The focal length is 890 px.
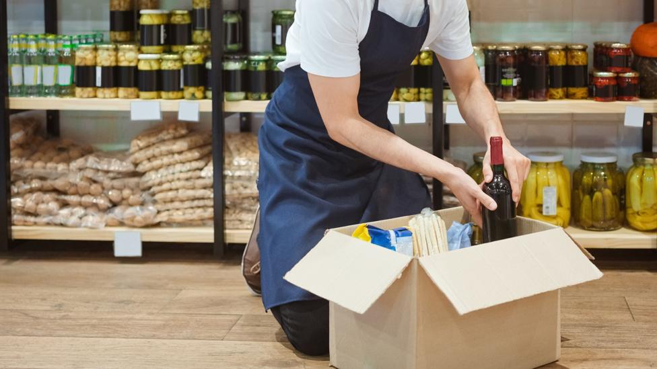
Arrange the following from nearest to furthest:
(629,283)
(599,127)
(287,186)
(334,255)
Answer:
(334,255), (287,186), (629,283), (599,127)

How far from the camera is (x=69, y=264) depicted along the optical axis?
3.40 metres

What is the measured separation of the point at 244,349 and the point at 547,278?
34.8 inches

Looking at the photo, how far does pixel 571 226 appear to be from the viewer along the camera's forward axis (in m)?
3.39

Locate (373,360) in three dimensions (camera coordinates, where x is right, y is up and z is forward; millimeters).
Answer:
(104, -410, 2070)

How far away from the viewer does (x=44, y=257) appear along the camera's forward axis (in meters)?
3.52

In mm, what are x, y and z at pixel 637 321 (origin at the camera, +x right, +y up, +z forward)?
(907, -403, 2613)

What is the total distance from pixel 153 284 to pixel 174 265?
286mm

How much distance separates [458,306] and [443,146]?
1944 mm

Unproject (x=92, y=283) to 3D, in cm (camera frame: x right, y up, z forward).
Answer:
(-83, -35, 313)

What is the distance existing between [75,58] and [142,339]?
1.38 meters

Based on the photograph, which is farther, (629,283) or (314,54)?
(629,283)

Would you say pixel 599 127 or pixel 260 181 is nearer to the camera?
pixel 260 181

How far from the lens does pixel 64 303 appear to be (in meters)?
2.88

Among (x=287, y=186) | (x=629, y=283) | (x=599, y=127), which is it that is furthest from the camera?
(x=599, y=127)

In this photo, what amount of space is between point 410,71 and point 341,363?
1394mm

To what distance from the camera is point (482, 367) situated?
6.66ft

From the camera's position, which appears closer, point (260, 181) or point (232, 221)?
point (260, 181)

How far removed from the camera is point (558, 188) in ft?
10.8

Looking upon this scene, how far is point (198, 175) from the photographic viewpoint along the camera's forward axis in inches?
135

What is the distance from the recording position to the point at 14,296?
297cm

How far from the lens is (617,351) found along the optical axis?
2354 millimetres

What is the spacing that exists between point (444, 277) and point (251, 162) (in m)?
1.68
